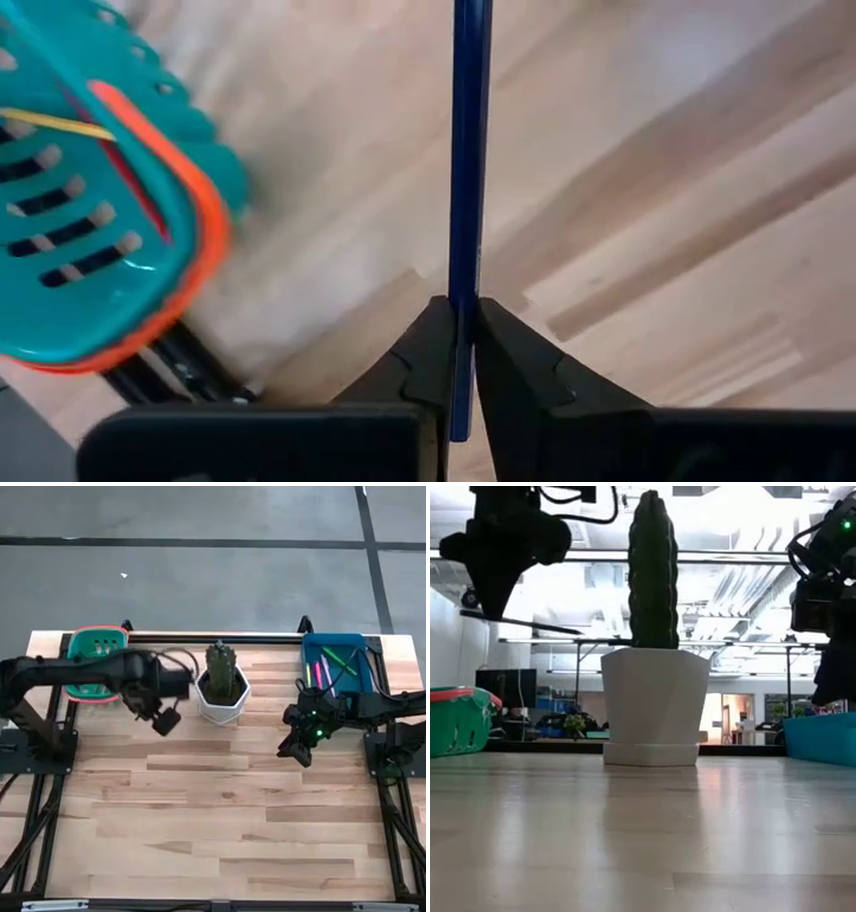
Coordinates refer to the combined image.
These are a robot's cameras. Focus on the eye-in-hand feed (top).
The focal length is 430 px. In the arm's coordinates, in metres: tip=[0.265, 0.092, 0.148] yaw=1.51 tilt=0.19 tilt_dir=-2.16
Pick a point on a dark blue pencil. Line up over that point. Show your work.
Dark blue pencil: at (466, 174)
Where the gripper would land: (492, 210)
Gap right in the picture ≈ -0.001 m
Gap up in the picture ≈ 0.037 m
Picture right, in the arm's axes = (cos(yaw), sin(yaw)) = (cos(1.51), sin(1.51)) = (0.061, 0.998)
Picture up, in the arm's axes = (-sin(yaw), cos(yaw)) = (-0.998, 0.061)
Move = gap right × picture right + gap up × picture up = -0.001 × (0.061, 0.998) + 0.037 × (-0.998, 0.061) = (-0.037, 0.001) m
Goal = tip + move = (0.265, 0.092) + (-0.037, 0.001) = (0.228, 0.093) m
Length of the move = √((-0.037)² + 0.001²) = 0.037 m
Lined up to begin with (within 0.02 m)? 0.037 ≥ 0.02, so no
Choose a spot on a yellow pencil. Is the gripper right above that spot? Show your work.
Yellow pencil: at (54, 121)
Where the gripper would land: (492, 210)
Gap right in the picture ≈ -0.292 m
Gap up in the picture ≈ 0.054 m
Picture right, in the arm's axes = (cos(yaw), sin(yaw)) = (cos(1.51), sin(1.51)) = (0.061, 0.998)
Picture up, in the arm's axes = (-sin(yaw), cos(yaw)) = (-0.998, 0.061)
Move = gap right × picture right + gap up × picture up = -0.292 × (0.061, 0.998) + 0.054 × (-0.998, 0.061) = (-0.072, -0.288) m
Goal = tip + move = (0.265, 0.092) + (-0.072, -0.288) = (0.193, -0.196) m
Length of the move = √((-0.072)² + (-0.288)²) = 0.297 m
Lined up (within 0.02 m)? 0.297 ≥ 0.02, so no
